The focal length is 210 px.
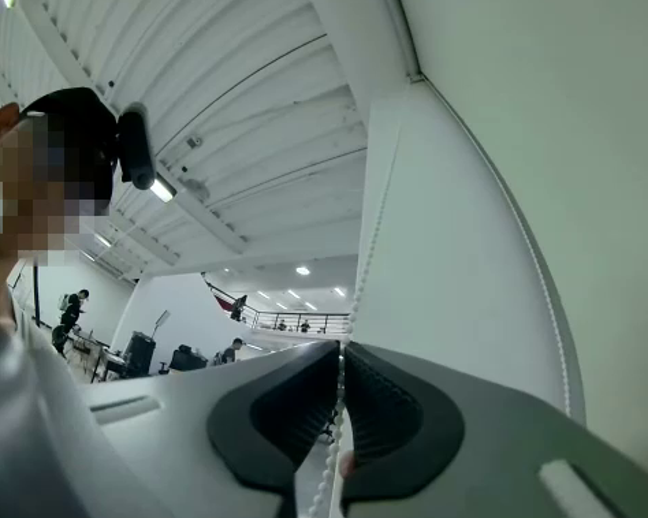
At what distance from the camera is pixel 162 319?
375.8cm

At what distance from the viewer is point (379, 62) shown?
58.8 centimetres

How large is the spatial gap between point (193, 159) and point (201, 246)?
150.3 cm

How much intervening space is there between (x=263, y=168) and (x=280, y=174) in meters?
0.142

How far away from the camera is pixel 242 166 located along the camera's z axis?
1.467m

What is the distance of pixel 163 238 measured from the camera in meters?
2.745

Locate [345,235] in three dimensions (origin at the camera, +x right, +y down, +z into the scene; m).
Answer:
(0.182, -0.202, 1.772)

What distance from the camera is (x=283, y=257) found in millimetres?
2075

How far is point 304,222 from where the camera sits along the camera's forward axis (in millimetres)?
1913

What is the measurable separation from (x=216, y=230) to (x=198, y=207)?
12.04 inches

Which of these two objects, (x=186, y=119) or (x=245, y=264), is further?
(x=245, y=264)

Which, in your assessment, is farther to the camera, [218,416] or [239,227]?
[239,227]

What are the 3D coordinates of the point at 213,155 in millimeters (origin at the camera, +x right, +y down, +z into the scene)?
(-865, -785, 1410)

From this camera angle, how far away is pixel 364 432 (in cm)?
8.5

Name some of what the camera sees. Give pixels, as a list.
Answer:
- beads (371, 253)

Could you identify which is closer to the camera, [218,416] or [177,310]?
[218,416]

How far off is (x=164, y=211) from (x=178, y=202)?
66.5 centimetres

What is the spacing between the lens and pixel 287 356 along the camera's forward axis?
0.288 feet
